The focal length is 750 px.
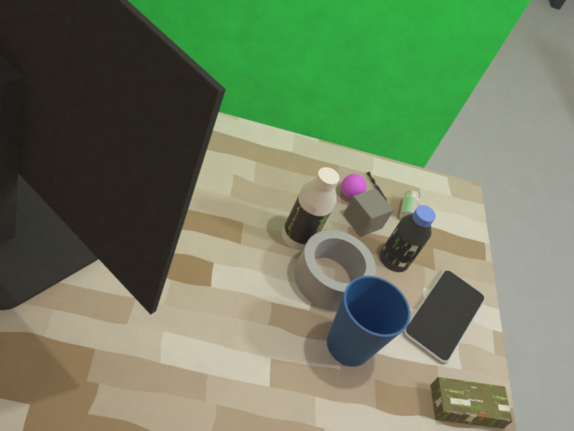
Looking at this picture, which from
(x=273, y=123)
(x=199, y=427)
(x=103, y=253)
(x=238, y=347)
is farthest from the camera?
(x=273, y=123)

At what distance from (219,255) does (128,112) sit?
0.413 metres

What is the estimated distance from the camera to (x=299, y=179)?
1189 millimetres

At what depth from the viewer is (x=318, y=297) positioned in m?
1.030

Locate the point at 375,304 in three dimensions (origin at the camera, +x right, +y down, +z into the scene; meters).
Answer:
(0.117, 0.117, 0.996)

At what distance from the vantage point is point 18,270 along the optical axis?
92.9cm

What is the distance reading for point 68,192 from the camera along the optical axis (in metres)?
0.807

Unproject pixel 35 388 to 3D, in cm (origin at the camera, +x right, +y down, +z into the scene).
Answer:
(-28.5, 19.6, 85.2)

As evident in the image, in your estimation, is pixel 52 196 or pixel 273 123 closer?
pixel 52 196

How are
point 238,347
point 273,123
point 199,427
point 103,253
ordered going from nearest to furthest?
point 103,253 → point 199,427 → point 238,347 → point 273,123

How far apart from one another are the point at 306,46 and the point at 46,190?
0.726 m

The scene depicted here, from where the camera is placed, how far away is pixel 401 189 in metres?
1.245

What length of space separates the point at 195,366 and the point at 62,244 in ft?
0.771

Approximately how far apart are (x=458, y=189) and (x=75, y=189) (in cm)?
71.5

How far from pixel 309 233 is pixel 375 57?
515mm

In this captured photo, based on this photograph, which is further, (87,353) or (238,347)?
(238,347)

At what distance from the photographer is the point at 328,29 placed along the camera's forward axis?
140.0cm

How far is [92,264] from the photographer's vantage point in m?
0.977

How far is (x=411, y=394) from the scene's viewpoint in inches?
39.26

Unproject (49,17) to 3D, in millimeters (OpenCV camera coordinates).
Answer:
(-215, -179, 681)

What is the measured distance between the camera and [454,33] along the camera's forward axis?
1388 mm

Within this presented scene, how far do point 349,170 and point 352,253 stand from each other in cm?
20.3

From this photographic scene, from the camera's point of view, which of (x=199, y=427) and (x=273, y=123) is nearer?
(x=199, y=427)
